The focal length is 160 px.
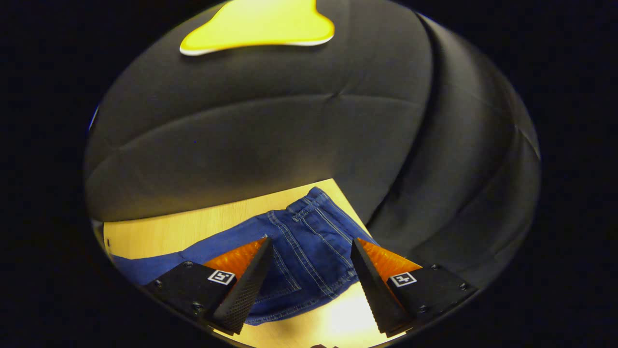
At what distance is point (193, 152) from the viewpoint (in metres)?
0.18

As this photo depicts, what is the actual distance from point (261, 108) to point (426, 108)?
1.201 ft

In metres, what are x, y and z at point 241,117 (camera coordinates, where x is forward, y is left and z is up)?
(0.171, 0.089, 0.088)

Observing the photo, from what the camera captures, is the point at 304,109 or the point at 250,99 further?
the point at 304,109

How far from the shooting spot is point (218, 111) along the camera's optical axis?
149mm

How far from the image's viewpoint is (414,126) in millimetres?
311

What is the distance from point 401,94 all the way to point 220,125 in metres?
0.31

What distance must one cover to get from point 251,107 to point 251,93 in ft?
0.07

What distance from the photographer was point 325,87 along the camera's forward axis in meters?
0.17

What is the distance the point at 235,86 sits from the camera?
0.13 meters

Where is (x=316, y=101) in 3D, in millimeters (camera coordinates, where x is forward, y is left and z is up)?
(190, -9, 119)

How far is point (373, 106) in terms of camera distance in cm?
22.4

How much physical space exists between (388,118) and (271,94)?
0.23 meters

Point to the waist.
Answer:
(309, 213)

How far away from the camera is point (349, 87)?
18.0 centimetres

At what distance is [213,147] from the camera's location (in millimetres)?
193

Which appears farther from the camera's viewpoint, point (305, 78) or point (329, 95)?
point (329, 95)
